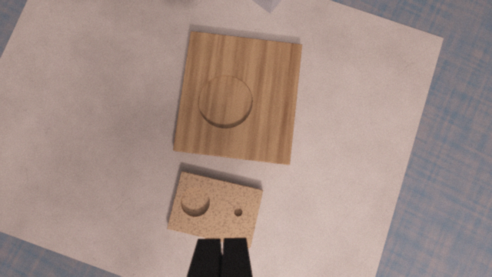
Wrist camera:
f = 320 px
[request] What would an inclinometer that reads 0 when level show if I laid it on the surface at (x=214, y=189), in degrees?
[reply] 0 degrees
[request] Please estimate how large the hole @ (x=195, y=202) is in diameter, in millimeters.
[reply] 24 millimetres
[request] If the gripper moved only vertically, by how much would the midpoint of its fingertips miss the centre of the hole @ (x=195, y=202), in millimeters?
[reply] 33 millimetres
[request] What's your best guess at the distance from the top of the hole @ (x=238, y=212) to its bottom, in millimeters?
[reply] 6 millimetres
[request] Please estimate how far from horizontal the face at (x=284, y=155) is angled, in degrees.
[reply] 0 degrees
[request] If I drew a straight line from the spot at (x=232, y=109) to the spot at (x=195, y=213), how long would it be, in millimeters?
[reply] 92 millimetres
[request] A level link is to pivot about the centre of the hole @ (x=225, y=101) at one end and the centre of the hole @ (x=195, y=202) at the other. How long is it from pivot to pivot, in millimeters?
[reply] 87 millimetres
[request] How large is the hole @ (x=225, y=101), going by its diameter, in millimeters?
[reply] 46 millimetres
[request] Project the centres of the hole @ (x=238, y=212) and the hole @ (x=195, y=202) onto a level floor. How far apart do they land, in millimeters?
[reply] 36 millimetres
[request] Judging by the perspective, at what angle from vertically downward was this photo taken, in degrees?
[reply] 7 degrees
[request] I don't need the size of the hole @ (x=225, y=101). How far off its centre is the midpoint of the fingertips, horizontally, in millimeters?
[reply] 93 millimetres
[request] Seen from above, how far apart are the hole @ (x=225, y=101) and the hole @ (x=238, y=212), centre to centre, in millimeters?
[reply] 92 millimetres
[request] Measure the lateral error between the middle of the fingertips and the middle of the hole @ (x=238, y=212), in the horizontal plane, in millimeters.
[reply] 4 millimetres
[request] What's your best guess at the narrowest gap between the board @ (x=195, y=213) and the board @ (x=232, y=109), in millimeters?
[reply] 16 millimetres
